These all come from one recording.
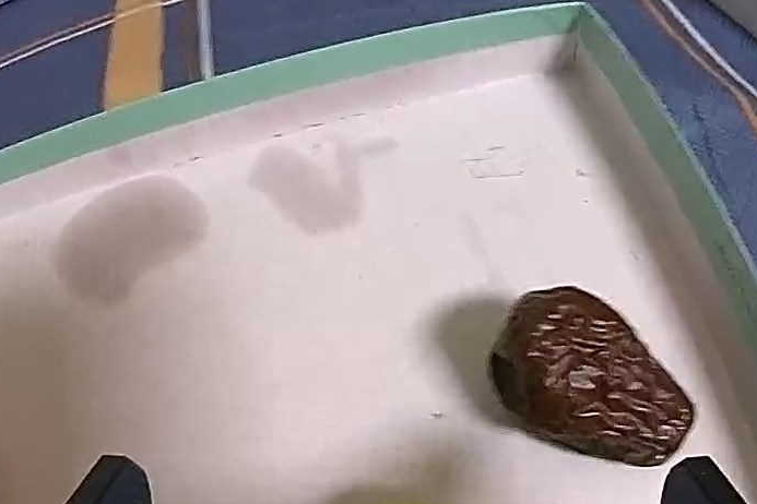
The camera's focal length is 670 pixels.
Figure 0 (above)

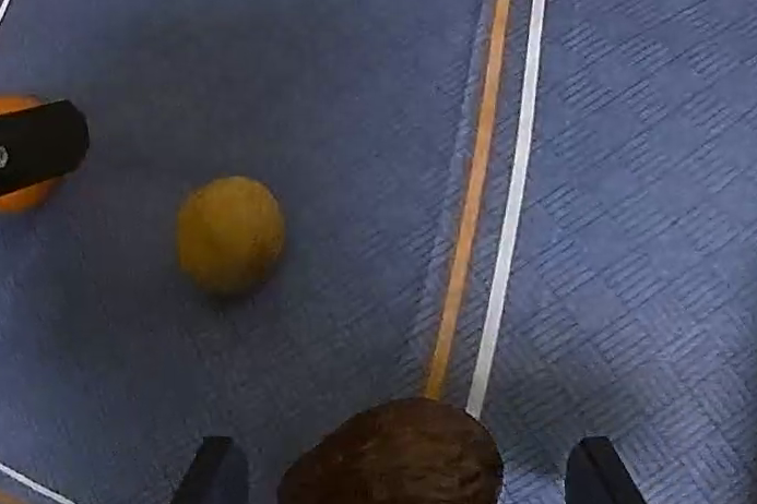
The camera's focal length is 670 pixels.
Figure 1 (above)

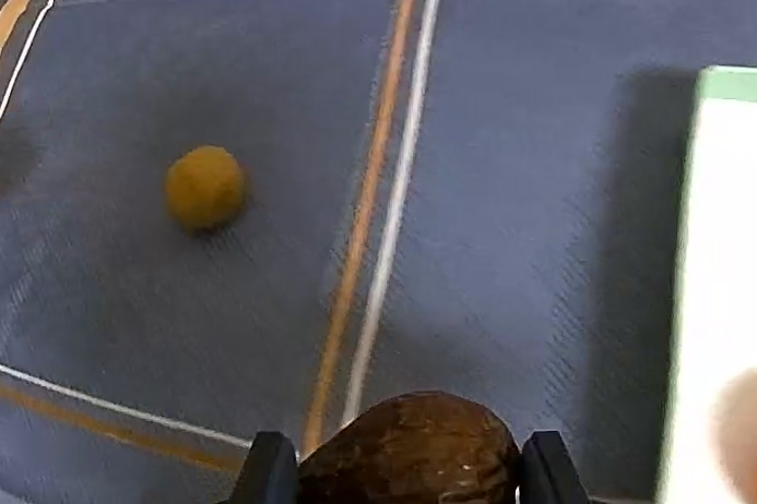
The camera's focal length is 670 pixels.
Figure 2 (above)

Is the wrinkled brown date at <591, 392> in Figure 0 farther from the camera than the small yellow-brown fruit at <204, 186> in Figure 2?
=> no
